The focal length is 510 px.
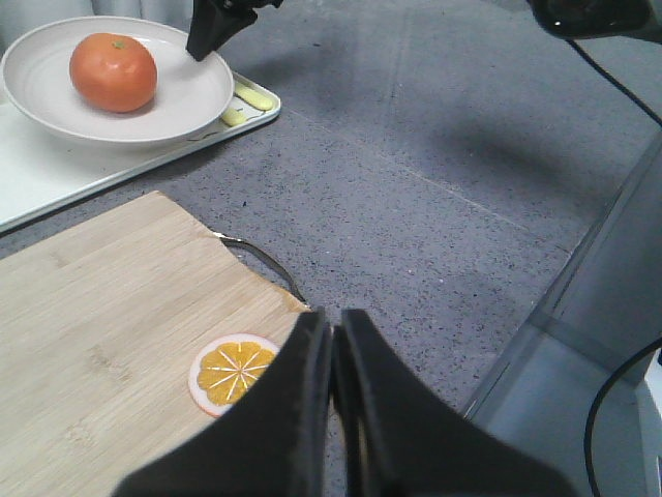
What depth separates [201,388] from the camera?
0.963ft

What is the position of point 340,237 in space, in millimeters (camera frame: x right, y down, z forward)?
(8, 10, 427)

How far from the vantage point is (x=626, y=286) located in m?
1.182

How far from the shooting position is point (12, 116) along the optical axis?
20.50 inches

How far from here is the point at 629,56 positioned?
0.796 m

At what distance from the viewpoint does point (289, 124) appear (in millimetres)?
561

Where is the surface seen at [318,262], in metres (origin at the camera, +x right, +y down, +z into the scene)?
(-0.011, 0.029, 0.403)

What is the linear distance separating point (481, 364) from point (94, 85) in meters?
0.396

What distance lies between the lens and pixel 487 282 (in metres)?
0.403

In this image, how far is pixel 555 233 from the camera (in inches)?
17.97

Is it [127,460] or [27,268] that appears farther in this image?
[27,268]

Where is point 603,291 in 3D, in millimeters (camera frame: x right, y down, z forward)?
(651, 158, 1226)

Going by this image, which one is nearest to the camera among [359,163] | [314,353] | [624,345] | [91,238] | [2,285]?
[314,353]

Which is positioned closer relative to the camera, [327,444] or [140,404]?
[327,444]

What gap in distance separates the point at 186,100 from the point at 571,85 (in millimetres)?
514

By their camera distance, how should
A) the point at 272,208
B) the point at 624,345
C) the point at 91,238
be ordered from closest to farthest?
the point at 91,238 < the point at 272,208 < the point at 624,345

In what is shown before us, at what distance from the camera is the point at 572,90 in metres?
0.687

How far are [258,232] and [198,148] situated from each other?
0.422ft

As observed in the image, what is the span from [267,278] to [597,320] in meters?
1.171

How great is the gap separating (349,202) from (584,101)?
397mm

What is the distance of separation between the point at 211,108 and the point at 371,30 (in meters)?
0.395

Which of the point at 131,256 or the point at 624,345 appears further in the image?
the point at 624,345

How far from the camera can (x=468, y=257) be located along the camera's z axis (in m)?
0.423
